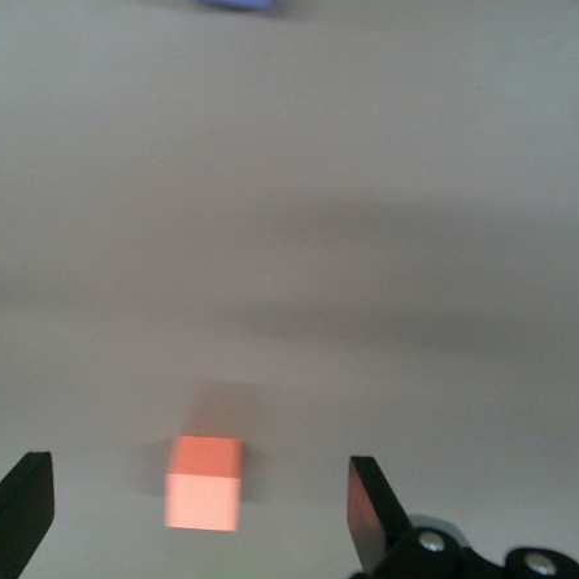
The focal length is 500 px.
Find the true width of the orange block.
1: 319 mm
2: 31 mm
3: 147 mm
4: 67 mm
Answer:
4
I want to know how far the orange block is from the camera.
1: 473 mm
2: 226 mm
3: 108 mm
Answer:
1
